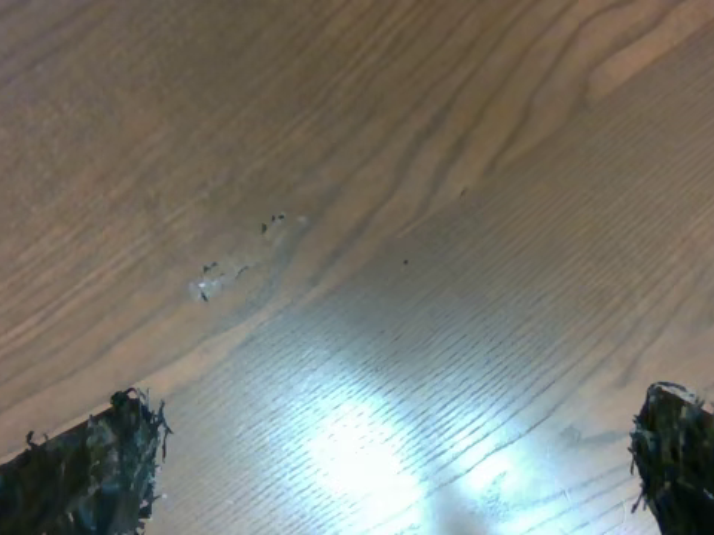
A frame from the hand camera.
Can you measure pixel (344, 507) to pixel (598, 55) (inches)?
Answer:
13.3 inches
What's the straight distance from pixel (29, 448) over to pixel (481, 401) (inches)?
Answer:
11.3 inches
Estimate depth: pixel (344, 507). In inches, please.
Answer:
13.1 inches
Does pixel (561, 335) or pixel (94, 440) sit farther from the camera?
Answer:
Pixel (561, 335)
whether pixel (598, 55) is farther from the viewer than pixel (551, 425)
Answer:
No
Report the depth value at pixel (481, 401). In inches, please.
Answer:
12.8 inches
